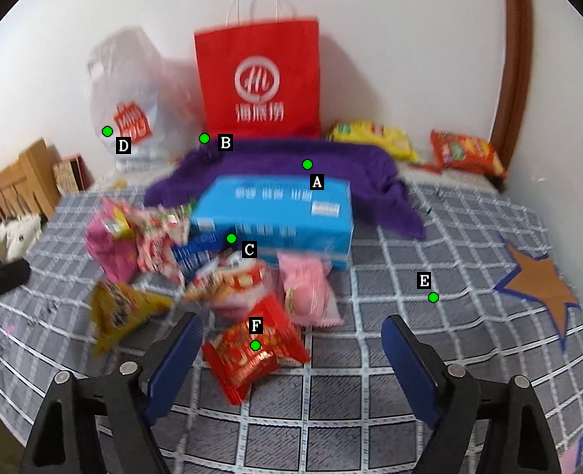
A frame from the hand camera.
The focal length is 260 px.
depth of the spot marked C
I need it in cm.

Roughly 23.5 centimetres.

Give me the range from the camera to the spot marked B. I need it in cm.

Depth: 51.4 centimetres.

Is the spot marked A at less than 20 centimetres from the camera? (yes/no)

no

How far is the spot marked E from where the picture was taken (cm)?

Close to 21.9 centimetres.

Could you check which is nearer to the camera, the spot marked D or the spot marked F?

That would be the spot marked F.

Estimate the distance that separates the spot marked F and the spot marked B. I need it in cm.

I'd say 49.0 centimetres.

